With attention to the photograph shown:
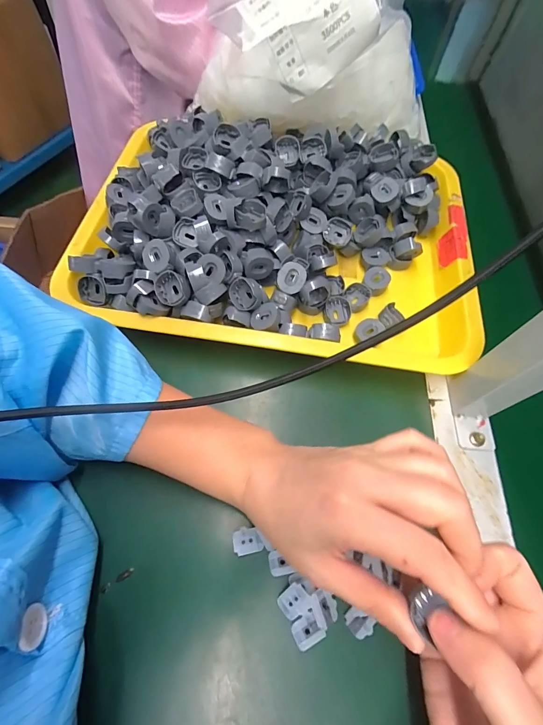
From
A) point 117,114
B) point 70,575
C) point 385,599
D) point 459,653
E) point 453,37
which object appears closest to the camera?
point 459,653

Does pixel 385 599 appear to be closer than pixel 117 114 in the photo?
Yes

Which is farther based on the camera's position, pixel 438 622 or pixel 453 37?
pixel 453 37

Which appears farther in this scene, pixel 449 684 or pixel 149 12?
pixel 149 12

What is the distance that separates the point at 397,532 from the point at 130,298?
0.838 feet

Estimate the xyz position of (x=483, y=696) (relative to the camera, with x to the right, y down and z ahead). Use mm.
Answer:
(81, 128, 128)

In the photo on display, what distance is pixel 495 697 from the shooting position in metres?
0.13

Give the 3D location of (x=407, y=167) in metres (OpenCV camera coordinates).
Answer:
(0.155, -0.222, 0.380)

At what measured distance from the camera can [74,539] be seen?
8.24 inches

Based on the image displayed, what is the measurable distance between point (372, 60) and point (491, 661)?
483 millimetres

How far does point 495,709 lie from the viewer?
125mm

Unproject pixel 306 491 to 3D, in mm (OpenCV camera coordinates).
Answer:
(18, 67, 172)

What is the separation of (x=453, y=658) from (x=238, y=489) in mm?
125

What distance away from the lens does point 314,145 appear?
0.35 m

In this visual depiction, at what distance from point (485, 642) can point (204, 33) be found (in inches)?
23.98

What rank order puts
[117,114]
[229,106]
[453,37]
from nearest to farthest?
1. [229,106]
2. [117,114]
3. [453,37]

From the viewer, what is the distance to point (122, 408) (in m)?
0.20

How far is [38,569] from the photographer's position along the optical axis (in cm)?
19.0

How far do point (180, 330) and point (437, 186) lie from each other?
1.101 feet

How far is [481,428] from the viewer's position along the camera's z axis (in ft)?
0.94

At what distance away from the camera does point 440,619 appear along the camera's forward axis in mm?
149

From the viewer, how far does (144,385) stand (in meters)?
0.23

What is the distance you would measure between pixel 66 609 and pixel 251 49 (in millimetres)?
448
